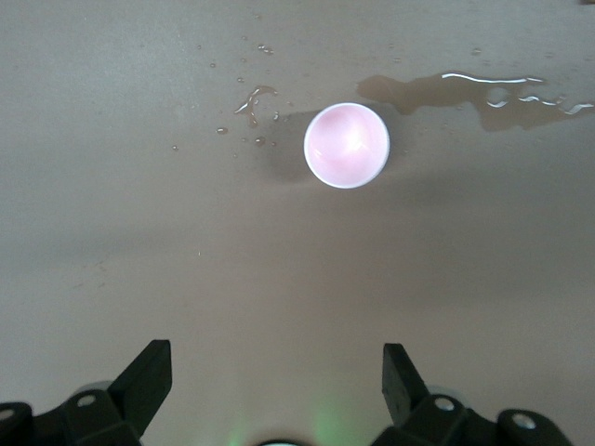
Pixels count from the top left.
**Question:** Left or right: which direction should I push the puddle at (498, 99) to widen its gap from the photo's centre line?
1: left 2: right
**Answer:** 2

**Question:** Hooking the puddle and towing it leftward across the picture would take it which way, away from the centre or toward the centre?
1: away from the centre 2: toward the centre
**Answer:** 2

